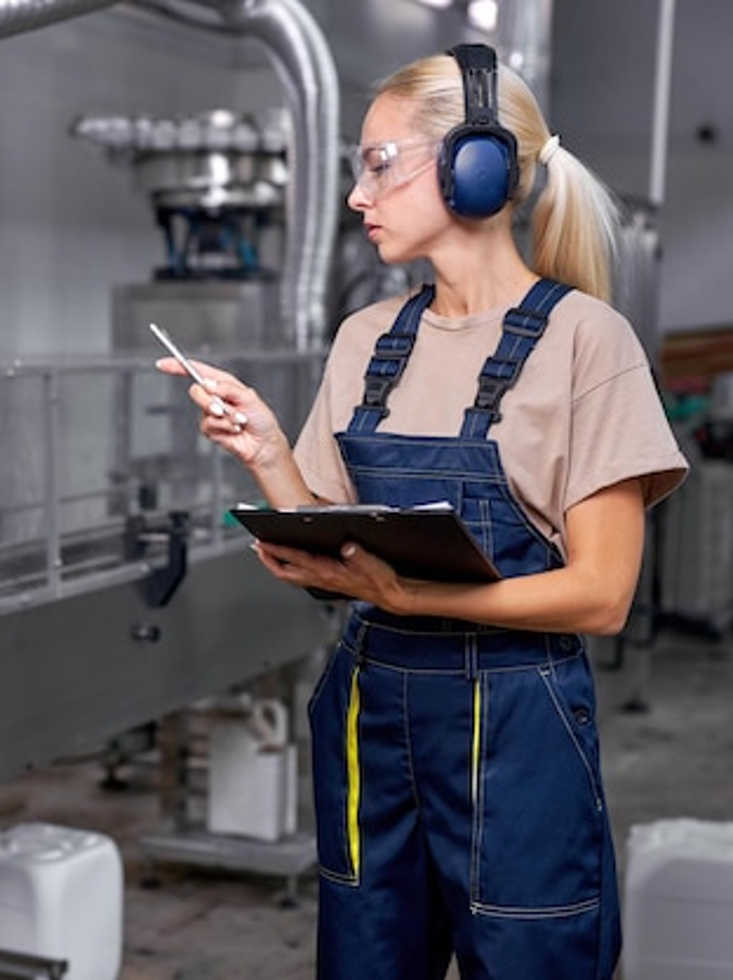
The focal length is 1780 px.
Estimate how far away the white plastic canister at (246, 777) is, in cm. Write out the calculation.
Opposite edges: (255, 699), (250, 839)
True size ≈ 27.5 cm
Size in the image = √((255 − 250)² + (839 − 699)²) = 140 px
Depth = focal length × true size ÷ size in the image = 1780 × 27.5 ÷ 140 = 349.6 cm
